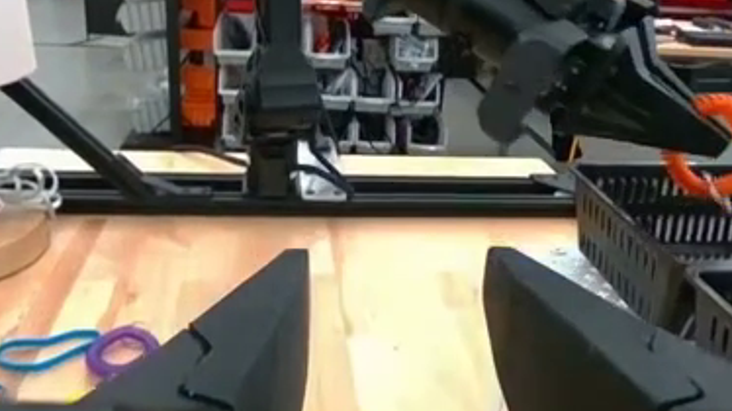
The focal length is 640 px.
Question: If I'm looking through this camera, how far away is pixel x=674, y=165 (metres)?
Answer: 0.365 metres

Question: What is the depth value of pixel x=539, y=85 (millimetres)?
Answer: 271 millimetres

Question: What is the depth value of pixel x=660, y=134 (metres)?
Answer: 0.320 metres

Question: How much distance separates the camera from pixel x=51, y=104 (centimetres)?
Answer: 60.9 centimetres

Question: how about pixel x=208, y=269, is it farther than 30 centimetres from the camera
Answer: yes

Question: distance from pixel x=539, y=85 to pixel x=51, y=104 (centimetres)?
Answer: 51.8 centimetres

